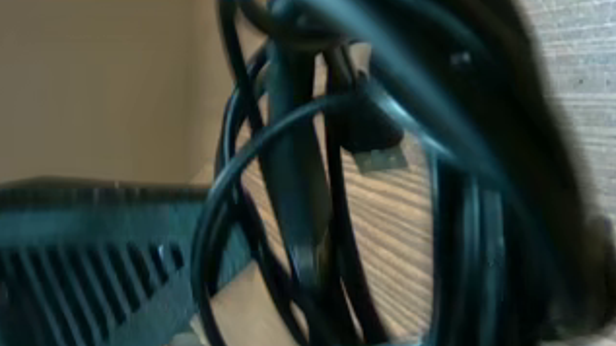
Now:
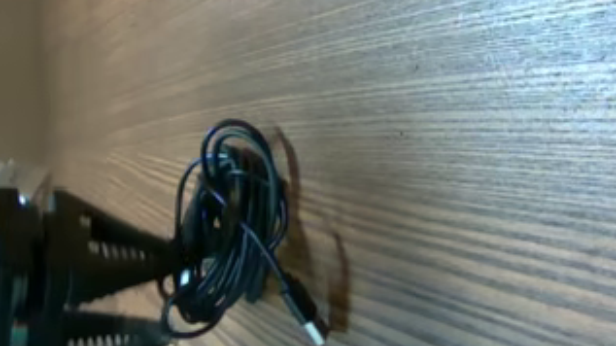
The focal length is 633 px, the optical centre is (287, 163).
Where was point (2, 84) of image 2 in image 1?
[155, 60]
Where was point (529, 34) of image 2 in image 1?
out of view
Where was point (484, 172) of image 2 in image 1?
out of view
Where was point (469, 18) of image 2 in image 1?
out of view
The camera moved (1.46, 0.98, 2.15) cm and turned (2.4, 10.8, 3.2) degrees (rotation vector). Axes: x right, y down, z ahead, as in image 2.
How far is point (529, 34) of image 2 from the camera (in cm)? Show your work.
Same point in image 1: out of view, so can't triangulate
Estimated depth ≈ 18.9 cm
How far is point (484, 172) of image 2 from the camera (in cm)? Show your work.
Same point in image 1: out of view, so can't triangulate
Estimated depth ≈ 20.5 cm
